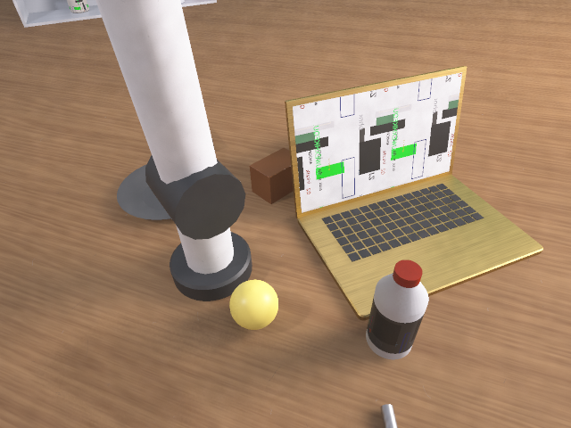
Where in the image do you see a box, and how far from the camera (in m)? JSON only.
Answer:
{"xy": [272, 176], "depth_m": 0.693}

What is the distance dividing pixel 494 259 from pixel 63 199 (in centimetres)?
79.7

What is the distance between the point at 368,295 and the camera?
55.1 centimetres

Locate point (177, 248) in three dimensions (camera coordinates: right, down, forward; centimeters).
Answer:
(-17.0, 5.4, 60.1)

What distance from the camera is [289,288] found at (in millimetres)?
579

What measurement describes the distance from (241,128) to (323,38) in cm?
75.5

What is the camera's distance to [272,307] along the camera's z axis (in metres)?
0.50

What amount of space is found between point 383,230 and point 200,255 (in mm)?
312

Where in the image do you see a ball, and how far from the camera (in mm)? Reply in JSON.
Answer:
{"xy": [253, 304], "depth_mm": 487}

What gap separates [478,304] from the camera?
0.55m

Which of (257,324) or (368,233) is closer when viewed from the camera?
(257,324)

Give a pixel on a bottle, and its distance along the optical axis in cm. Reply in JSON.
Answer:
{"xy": [397, 311], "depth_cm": 42.6}

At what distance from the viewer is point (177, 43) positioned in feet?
1.17

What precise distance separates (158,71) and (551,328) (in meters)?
0.59

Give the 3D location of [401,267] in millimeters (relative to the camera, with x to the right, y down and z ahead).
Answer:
(130, 59, 423)

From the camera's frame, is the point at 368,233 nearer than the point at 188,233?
No

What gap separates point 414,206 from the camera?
69.8cm

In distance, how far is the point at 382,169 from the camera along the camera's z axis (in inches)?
27.59

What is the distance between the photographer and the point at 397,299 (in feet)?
1.39

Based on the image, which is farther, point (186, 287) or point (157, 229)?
point (157, 229)

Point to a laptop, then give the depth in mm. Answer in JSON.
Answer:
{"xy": [393, 187], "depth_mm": 731}
